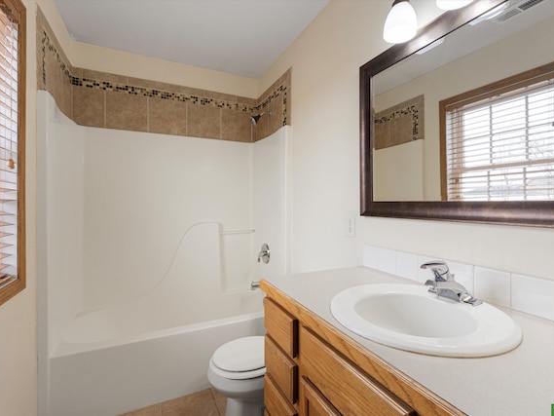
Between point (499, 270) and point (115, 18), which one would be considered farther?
point (115, 18)

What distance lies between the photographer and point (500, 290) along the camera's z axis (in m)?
0.82

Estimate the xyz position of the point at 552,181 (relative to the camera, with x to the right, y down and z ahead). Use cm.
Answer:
(73, -7, 71)

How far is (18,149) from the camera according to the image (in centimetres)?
128

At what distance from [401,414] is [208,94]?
272 centimetres

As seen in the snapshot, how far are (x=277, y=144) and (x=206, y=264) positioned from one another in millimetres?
1239

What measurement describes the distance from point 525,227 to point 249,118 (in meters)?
2.47

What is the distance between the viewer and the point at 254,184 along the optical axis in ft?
9.19

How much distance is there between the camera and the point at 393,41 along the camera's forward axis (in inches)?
41.7

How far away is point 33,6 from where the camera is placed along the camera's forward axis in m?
1.44

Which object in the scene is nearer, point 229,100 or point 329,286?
point 329,286

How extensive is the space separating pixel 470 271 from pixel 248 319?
1.43 meters

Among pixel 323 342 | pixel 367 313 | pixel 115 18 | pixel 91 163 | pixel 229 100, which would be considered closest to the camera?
pixel 323 342

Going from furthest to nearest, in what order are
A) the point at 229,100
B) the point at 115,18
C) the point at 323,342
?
the point at 229,100 > the point at 115,18 > the point at 323,342

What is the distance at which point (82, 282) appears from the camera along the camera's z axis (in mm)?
2213

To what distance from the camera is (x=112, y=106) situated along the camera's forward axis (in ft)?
7.64

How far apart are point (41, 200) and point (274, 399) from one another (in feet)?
4.89

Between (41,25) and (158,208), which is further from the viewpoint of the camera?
(158,208)

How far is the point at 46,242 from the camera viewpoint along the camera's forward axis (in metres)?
1.50

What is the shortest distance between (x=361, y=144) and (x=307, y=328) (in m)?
0.92

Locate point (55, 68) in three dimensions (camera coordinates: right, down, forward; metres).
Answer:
(-1.36, -0.86, 1.77)

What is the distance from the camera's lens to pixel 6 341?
1174 mm

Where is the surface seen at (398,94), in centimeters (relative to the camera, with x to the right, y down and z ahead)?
(52, -48, 118)
